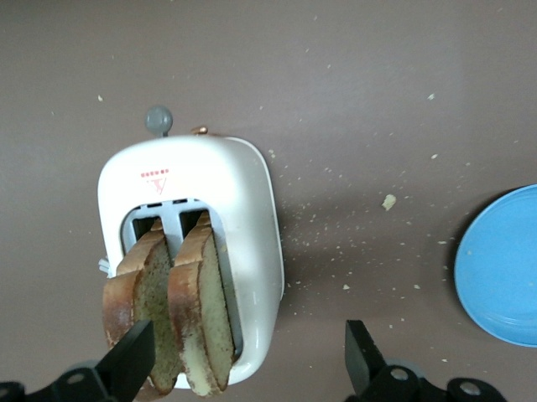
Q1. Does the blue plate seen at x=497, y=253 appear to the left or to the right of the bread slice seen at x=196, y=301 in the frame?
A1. Right

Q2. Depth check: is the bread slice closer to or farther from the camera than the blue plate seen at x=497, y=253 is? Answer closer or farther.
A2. Closer

